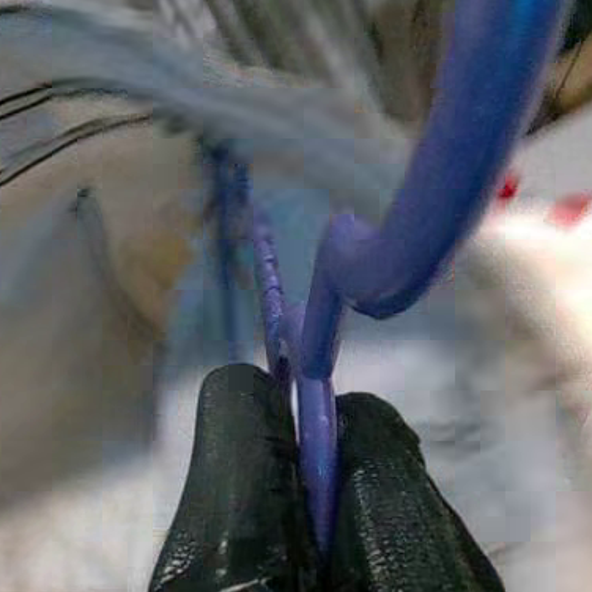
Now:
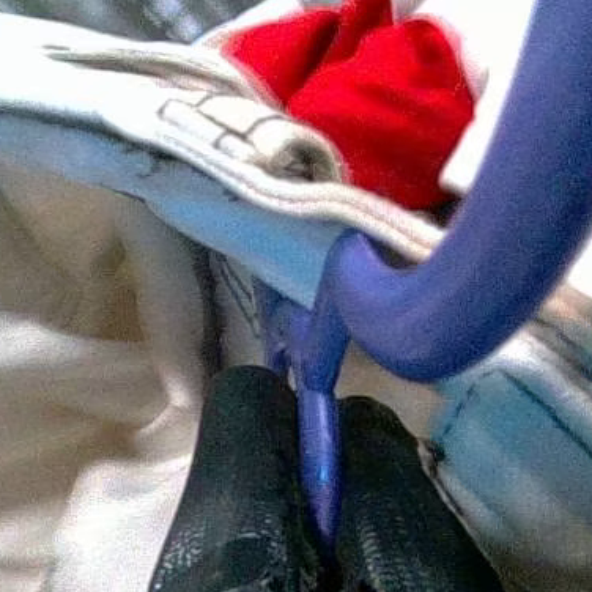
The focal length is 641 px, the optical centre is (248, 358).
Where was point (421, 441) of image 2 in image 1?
on the gripper
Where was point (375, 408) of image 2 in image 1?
on the gripper
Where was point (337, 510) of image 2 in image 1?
on the gripper
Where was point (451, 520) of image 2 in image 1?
on the gripper
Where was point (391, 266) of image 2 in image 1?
moved
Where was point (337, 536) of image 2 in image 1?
on the gripper
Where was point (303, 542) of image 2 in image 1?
on the gripper
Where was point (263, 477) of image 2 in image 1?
on the gripper
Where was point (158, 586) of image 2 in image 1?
on the gripper
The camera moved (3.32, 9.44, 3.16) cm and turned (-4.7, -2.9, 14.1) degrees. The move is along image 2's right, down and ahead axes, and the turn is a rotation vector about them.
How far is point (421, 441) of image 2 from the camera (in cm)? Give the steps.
In image 1: it moves with the camera, so can't triangulate
Depth ≈ 7.9 cm
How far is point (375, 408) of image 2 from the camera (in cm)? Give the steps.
In image 1: it moves with the camera, so can't triangulate
Depth ≈ 7.9 cm
